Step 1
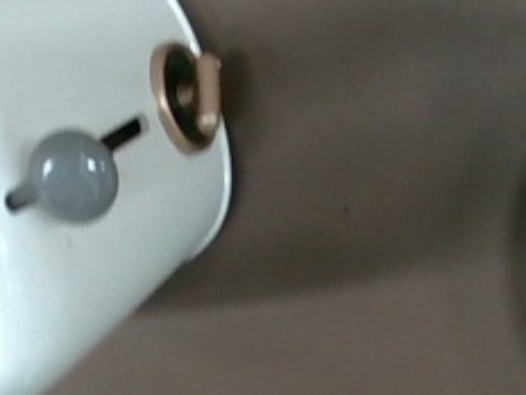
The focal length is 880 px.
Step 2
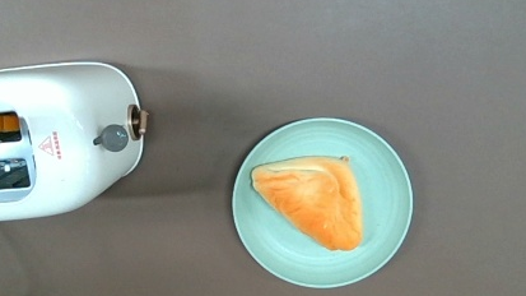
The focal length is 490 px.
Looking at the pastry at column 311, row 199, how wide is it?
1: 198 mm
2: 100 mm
2
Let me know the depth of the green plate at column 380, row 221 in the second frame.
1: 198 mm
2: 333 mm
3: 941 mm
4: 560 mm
4
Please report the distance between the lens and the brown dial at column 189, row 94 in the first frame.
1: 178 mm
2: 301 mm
2
